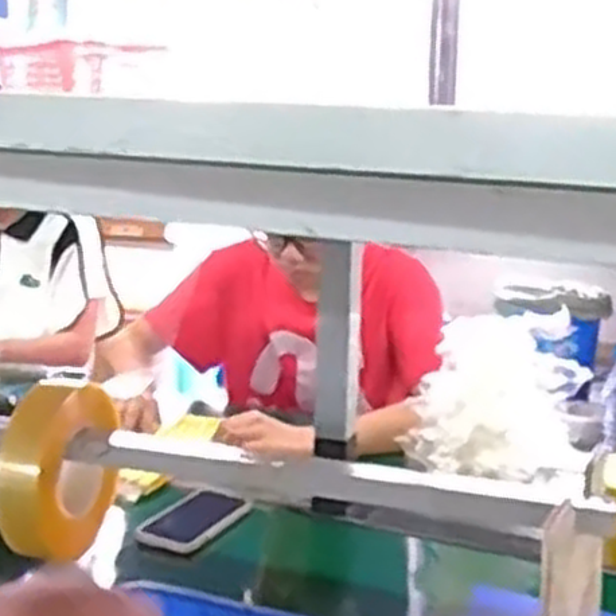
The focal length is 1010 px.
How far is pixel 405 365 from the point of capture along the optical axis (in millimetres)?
1680

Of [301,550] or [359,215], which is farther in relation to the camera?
[301,550]

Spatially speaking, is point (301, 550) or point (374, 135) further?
point (301, 550)

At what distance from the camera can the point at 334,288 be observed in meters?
1.22

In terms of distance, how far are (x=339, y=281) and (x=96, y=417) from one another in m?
0.40

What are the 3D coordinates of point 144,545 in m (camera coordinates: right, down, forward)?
(-0.188, 0.271, 1.173)

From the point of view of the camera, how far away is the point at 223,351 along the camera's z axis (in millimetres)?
1779

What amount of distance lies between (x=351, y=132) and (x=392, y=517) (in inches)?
41.81

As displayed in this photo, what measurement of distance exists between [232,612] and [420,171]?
0.54 m

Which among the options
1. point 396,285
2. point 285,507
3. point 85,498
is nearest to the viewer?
point 85,498

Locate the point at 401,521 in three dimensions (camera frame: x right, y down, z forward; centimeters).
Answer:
(11.0, 25.2, 123.8)

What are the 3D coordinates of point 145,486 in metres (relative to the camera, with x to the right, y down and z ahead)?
(-0.203, 0.222, 1.276)

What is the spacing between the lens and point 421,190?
0.716ft

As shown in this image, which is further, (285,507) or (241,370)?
(241,370)

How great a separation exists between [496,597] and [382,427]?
16.71 inches

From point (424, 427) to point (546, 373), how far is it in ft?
0.58

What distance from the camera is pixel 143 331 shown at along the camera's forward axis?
1819 millimetres

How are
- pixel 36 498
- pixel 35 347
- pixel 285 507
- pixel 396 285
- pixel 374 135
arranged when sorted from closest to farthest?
pixel 374 135, pixel 36 498, pixel 285 507, pixel 396 285, pixel 35 347

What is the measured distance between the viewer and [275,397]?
1.75 metres

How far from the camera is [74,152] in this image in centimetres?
24.7

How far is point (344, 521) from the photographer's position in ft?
4.07

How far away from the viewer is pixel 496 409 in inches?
53.12

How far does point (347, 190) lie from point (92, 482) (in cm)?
74.0
